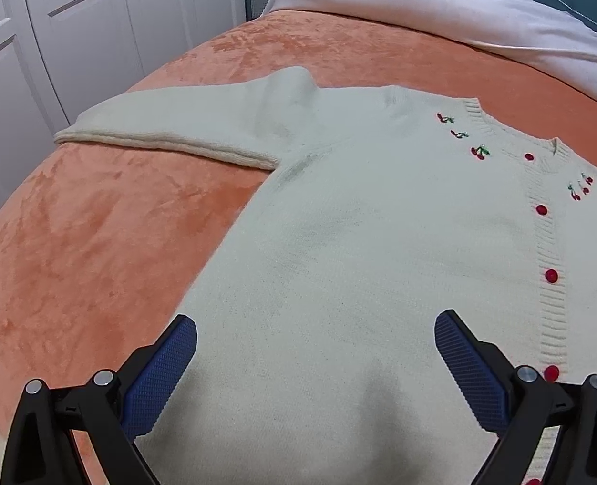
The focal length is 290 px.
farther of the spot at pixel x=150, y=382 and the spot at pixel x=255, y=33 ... spot at pixel x=255, y=33
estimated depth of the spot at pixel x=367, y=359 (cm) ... 15.4
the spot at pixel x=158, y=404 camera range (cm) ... 7.7
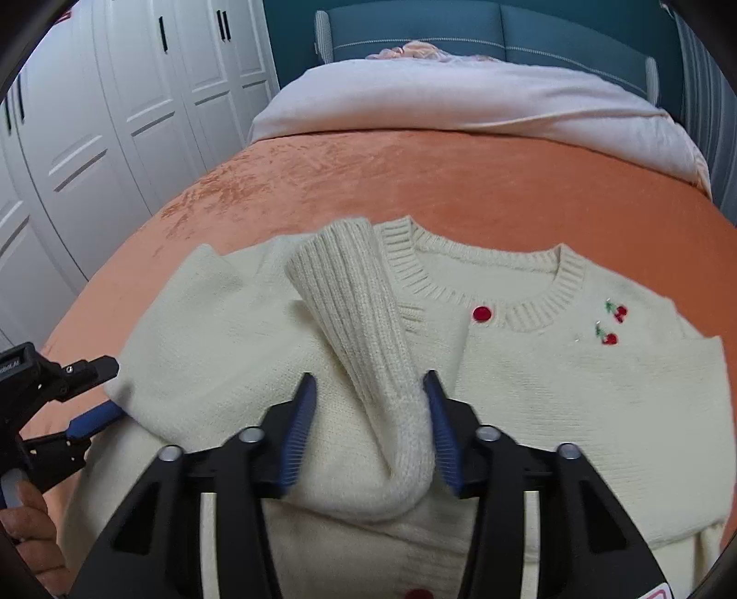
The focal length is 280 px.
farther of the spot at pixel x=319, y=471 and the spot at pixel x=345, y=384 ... spot at pixel x=345, y=384
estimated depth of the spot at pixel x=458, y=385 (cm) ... 14.6
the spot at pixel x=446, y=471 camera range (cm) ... 7.4
